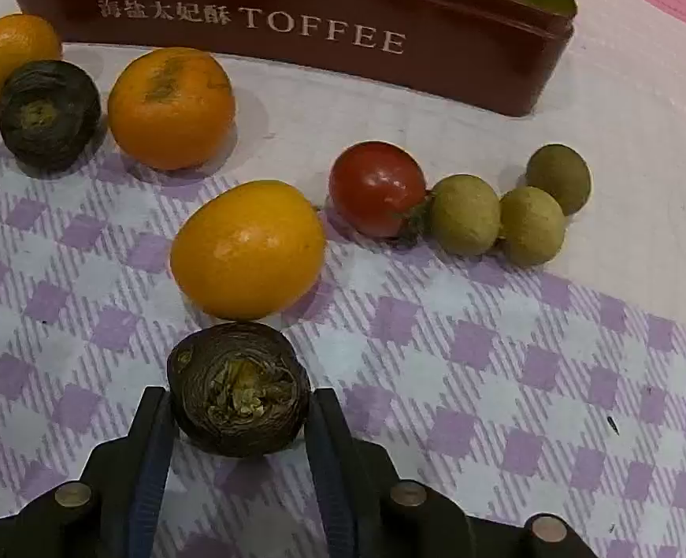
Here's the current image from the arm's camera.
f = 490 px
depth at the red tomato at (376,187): 13.2 cm.
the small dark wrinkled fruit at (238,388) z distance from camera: 10.8 cm.
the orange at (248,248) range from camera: 11.2 cm.
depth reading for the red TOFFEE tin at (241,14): 15.5 cm.
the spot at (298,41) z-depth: 16.5 cm.
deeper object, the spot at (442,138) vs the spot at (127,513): The spot at (442,138).
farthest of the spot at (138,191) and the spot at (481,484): The spot at (138,191).
